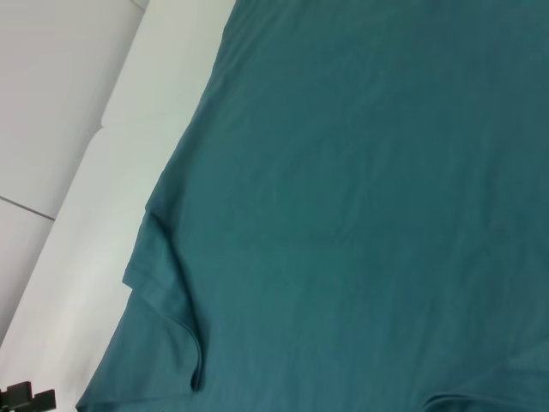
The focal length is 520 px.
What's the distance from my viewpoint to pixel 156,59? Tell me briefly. The range from the camera to pixel 156,59 is 766 mm.
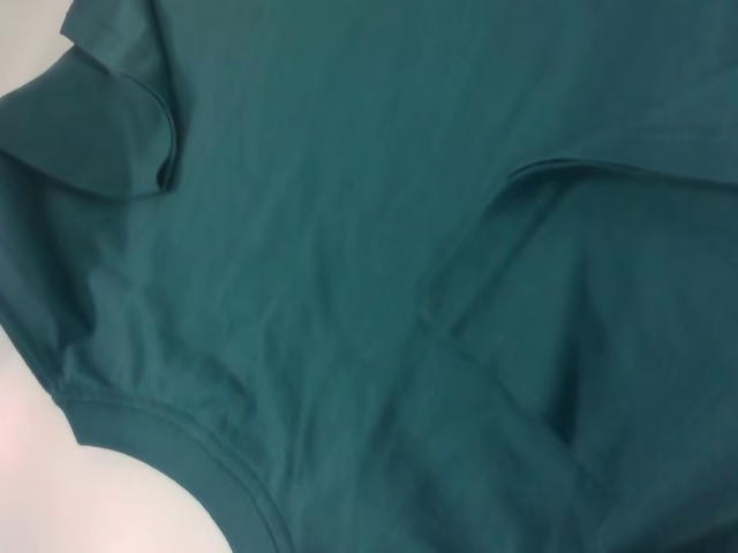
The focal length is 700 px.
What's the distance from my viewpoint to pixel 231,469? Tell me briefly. The range from the camera to pixel 231,469 is 302 mm.
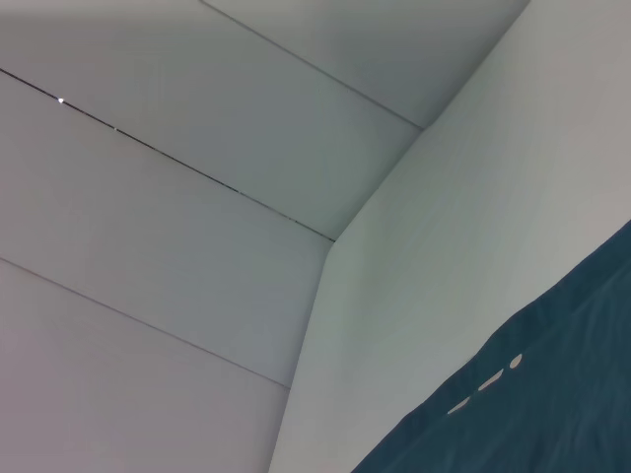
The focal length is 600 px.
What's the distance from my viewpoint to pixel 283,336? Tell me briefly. The range from the camera to pixel 283,336 is 1178 mm.
